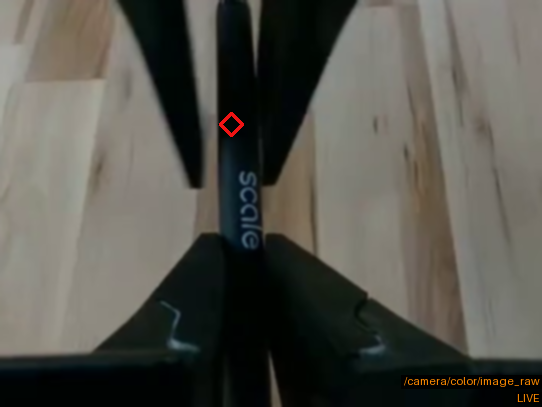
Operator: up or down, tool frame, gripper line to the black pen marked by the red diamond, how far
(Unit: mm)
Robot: Up: 28 mm
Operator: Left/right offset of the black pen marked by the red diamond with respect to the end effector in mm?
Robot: Left: 6 mm
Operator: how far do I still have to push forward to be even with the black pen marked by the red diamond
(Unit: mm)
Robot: 10 mm
